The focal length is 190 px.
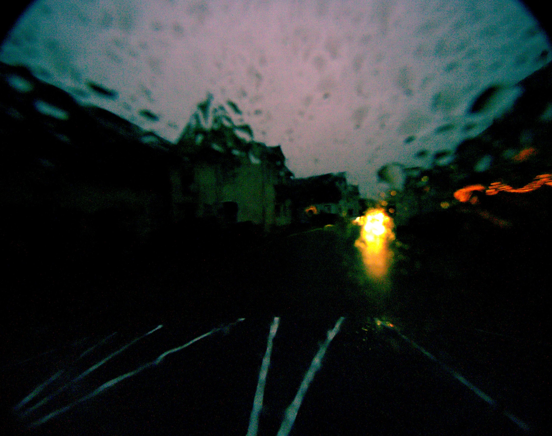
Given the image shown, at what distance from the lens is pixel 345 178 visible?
3926 centimetres

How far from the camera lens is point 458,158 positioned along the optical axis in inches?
897

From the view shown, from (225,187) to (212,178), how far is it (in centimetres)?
133

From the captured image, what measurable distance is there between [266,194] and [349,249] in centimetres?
793

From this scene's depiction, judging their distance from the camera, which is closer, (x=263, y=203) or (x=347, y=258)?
(x=347, y=258)

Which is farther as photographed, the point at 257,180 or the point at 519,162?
the point at 257,180

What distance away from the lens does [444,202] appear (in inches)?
609

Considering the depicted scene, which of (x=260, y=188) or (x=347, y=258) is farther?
(x=260, y=188)

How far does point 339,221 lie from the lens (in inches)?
1419

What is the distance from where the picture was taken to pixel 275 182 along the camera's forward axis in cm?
1821

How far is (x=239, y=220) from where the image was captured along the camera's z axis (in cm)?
1511

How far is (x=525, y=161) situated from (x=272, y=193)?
1435 cm

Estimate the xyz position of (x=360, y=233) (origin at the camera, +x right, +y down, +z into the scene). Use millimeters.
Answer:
(7949, 1229, 18374)

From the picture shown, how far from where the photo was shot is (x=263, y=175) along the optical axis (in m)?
14.9

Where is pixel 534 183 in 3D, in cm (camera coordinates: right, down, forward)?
(971, -138, 733)

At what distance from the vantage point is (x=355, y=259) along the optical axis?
25.9ft

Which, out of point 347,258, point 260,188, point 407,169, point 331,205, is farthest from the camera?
point 331,205

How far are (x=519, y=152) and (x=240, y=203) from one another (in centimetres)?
1529

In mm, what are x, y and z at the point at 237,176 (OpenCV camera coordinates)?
(-3022, -3392, 14932)

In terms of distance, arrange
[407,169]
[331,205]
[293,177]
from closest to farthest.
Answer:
[407,169] → [293,177] → [331,205]

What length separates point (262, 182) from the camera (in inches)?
577

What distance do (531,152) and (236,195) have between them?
15961mm

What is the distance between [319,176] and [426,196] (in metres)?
28.3
